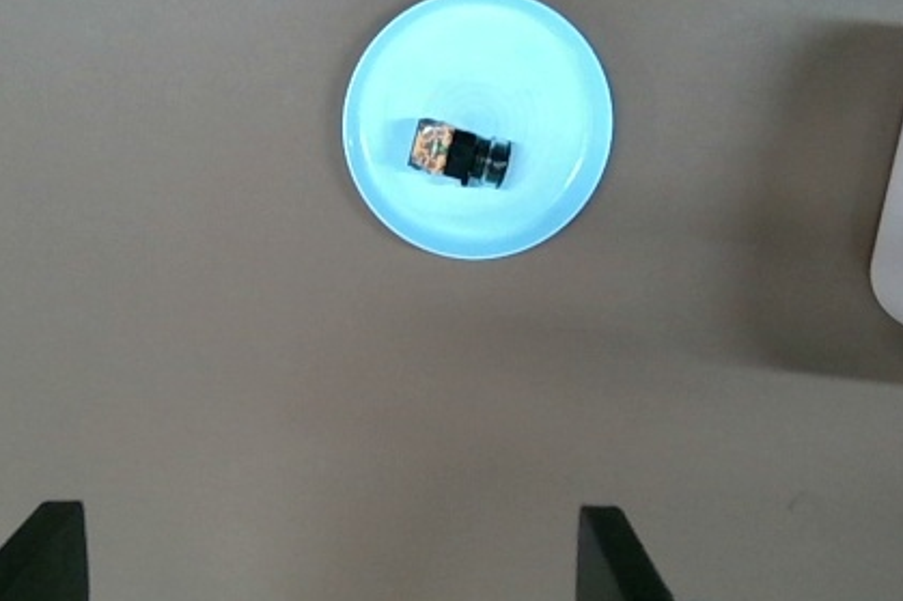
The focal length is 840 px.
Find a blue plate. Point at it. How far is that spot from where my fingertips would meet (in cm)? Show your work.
Where the fingertips would meet: pixel (331, 551), depth ≈ 16.4 cm
Blue plate: pixel (485, 63), depth ≈ 58.1 cm
Ahead = object depth - fingertip depth = 58.1 - 16.4 = 41.7 cm
Right of the fingertips ≈ 8.1 cm
Down from the fingertips ≈ -18.2 cm
Total distance = √(ahead² + right² + down²) = √(41.7² + 8.1² + (-18.2)²) = 46.2 cm
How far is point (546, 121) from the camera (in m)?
0.59
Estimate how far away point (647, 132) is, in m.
0.59
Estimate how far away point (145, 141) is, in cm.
59.7
